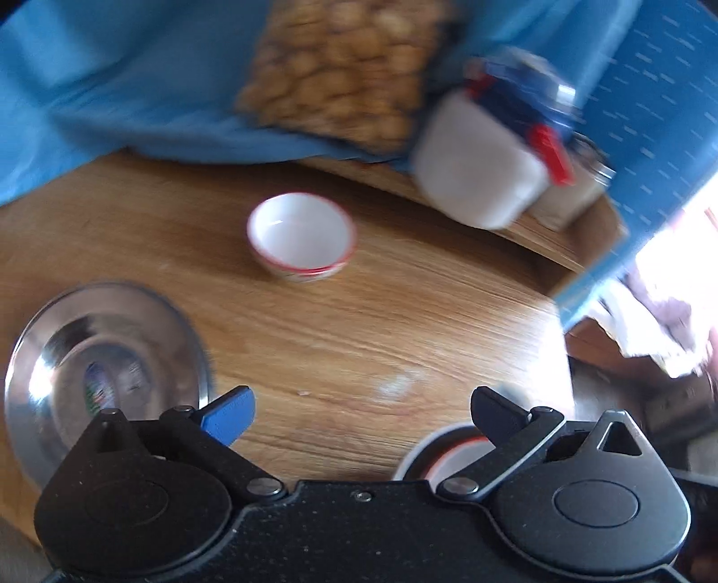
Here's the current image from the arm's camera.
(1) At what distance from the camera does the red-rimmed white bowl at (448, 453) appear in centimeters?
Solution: approx. 17.6 centimeters
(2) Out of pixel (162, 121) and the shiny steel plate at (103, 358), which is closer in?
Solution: the shiny steel plate at (103, 358)
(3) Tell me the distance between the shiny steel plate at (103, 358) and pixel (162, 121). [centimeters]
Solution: approx. 21.9 centimeters
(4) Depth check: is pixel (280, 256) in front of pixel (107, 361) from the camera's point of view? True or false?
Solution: false
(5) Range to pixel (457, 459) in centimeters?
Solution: approx. 17.6 centimeters
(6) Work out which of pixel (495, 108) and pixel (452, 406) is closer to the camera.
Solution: pixel (495, 108)
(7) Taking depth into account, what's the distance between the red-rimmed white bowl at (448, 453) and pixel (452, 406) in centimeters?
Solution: approx. 9.1 centimeters
